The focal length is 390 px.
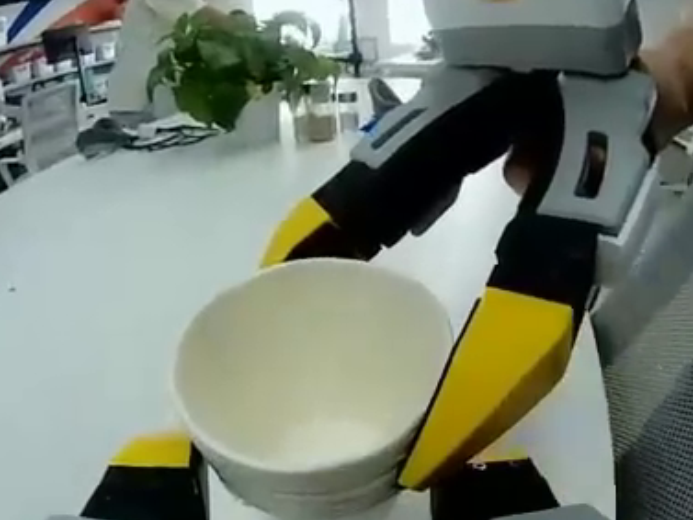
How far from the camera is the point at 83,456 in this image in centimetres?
18.5

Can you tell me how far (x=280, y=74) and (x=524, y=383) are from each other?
0.75m

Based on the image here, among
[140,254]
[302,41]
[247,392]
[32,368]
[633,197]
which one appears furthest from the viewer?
[302,41]

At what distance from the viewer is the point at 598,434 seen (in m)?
0.20

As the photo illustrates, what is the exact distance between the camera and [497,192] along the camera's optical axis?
1.697ft

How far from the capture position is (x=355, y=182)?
0.14m

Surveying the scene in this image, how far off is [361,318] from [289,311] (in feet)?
0.07

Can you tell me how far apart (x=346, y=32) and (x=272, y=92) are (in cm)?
162.3

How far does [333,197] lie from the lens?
0.446ft

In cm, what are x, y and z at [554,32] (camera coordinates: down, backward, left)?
(-7.0, -9.4, -6.7)

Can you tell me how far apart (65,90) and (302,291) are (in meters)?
2.55

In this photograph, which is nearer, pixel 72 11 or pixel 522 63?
pixel 522 63

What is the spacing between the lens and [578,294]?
2.95 inches

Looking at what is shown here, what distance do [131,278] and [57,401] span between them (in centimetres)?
17.0

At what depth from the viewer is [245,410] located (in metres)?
0.10

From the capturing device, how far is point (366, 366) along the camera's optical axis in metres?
0.11

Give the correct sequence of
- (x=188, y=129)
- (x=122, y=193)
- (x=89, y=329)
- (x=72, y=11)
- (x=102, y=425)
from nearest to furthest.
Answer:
(x=102, y=425)
(x=89, y=329)
(x=122, y=193)
(x=188, y=129)
(x=72, y=11)

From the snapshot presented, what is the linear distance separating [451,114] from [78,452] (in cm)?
28.5

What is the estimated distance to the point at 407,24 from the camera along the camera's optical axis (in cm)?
470.2

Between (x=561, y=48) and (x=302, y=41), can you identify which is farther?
(x=302, y=41)

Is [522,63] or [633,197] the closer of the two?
[633,197]

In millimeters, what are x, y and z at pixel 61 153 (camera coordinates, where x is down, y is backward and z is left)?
(-635, -1807, 1697)

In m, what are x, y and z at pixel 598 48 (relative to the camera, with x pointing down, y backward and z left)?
(-0.063, -0.088, -0.079)
